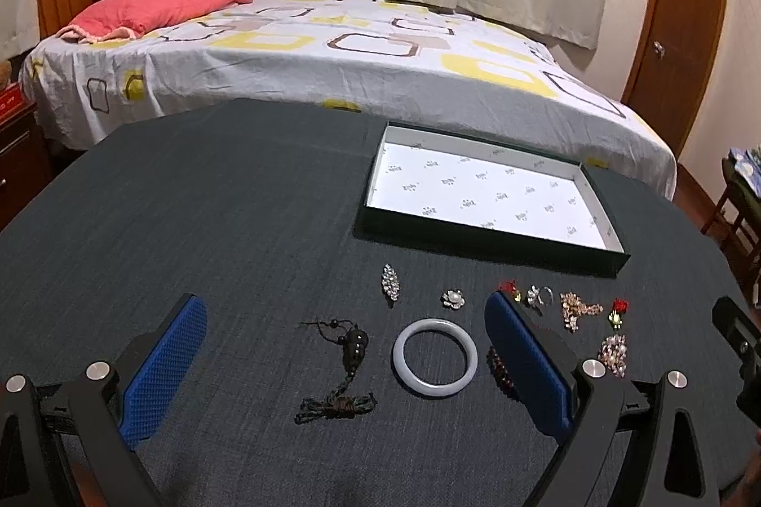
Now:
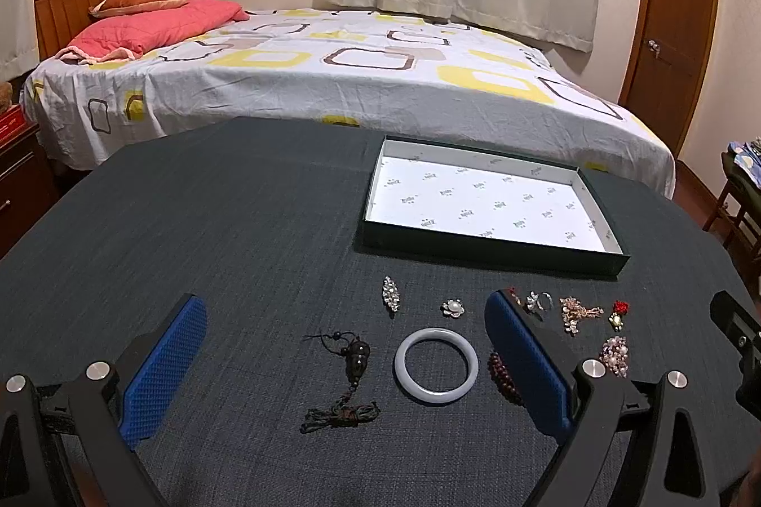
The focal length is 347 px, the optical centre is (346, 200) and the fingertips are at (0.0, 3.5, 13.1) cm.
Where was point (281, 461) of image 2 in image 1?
[275, 452]
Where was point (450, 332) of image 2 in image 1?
[449, 323]
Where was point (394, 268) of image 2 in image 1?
[393, 255]
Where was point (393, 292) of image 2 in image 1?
[392, 280]
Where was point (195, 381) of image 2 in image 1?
[188, 367]
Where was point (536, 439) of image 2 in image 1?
[534, 435]
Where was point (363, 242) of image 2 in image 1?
[362, 228]
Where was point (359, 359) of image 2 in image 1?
[356, 349]
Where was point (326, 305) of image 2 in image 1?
[323, 291]
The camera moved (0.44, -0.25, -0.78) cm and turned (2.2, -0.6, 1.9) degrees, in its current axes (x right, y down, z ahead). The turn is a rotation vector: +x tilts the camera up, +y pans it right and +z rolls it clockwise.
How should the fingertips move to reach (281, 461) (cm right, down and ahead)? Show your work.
In image 1: (275, 452)
Lens distortion: too large to triangulate
Estimated depth ~ 18.6 cm
Right of the camera ~ -4.5 cm
Down from the camera ~ 18.1 cm
Offset = (right, down, depth) - fingertips = (-4.5, 18.1, 18.6) - (0.0, 3.5, 13.1) = (-4.5, 14.6, 5.5) cm
Between the fingers? no
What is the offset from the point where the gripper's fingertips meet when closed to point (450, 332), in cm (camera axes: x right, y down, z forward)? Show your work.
In image 1: (449, 323)
Lens distortion: too large to triangulate
Estimated depth ~ 27.2 cm
Right of the camera ~ 9.0 cm
Down from the camera ~ 11.4 cm
Offset = (right, down, depth) - fingertips = (9.0, 11.4, 27.2) - (0.0, 3.5, 13.1) = (9.0, 7.9, 14.1) cm
Between the fingers? no
